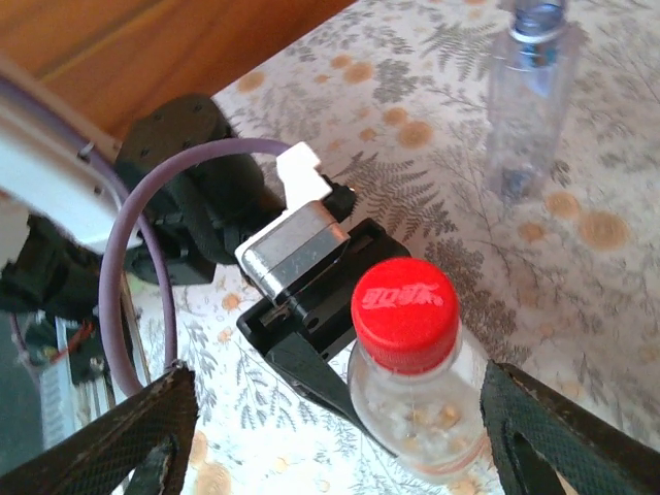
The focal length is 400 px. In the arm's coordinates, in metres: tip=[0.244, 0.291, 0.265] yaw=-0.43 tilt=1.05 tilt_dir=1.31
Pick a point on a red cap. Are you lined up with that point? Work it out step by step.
Red cap: at (404, 312)
Spot straight below the gripper: (435, 460)
Offset right in the image ≈ 0.017 m (measured in the arm's xy plane; from this camera angle, the point appears left of the landing spot)
Offset up in the image ≈ 0.016 m
Image right, in the arm's axes = (cos(yaw), sin(yaw)) = (cos(-0.43), sin(-0.43)) = (0.909, -0.417)
Image up, in the arm's axes = (-sin(yaw), cos(yaw)) = (0.417, 0.909)
Move = offset right * image right + offset up * image up = 0.017 * (0.909, -0.417) + 0.016 * (0.417, 0.909) = (0.022, 0.007) m
Target = tip + move = (0.244, 0.291) + (0.022, 0.007) = (0.266, 0.298) m
Length of the move = sqrt(0.022^2 + 0.007^2) = 0.023 m
Lined up (within 0.02 m)? 0.023 >= 0.02, so no
